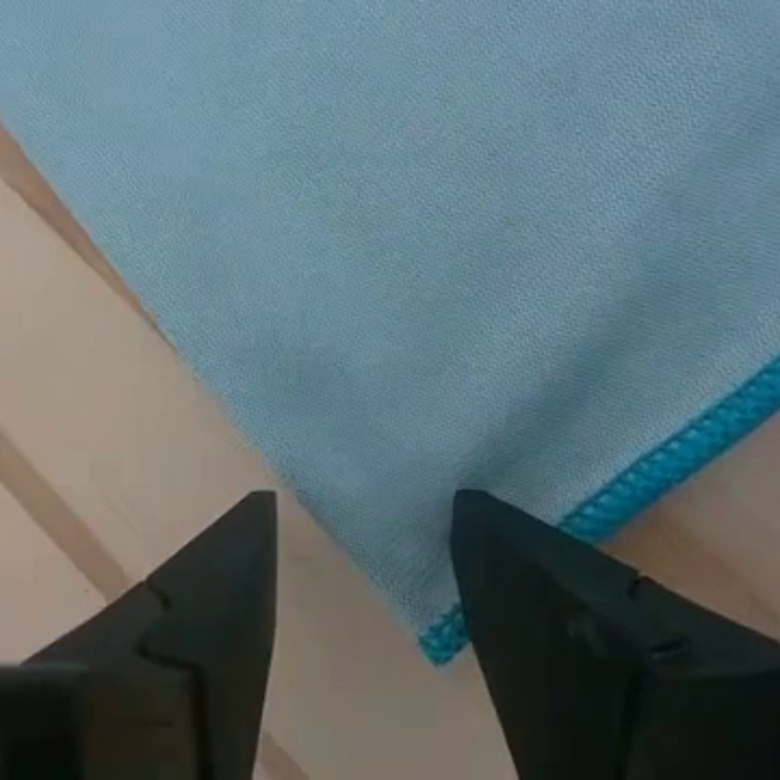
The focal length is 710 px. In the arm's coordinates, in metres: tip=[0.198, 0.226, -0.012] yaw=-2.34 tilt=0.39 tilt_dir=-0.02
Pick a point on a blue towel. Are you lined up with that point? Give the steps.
Blue towel: pixel (505, 235)
Going straight down, the gripper lands at: (376, 503)
Offset right in the image ≈ 0.018 m
Offset up in the image ≈ 0.043 m
Image right, in the arm's axes = (cos(yaw), sin(yaw)) = (cos(-2.34), sin(-2.34)) = (-0.696, -0.718)
Image up, in the arm's axes = (-sin(yaw), cos(yaw)) = (0.718, -0.696)
Move = offset right × image right + offset up × image up = 0.018 × (-0.696, -0.718) + 0.043 × (0.718, -0.696) = (0.018, -0.043) m
Goal = tip + move = (0.198, 0.226) + (0.018, -0.043) = (0.216, 0.183) m
Length of the move = √(0.018² + (-0.043)²) = 0.047 m
Lined up (within 0.02 m)? 0.047 ≥ 0.02, so no
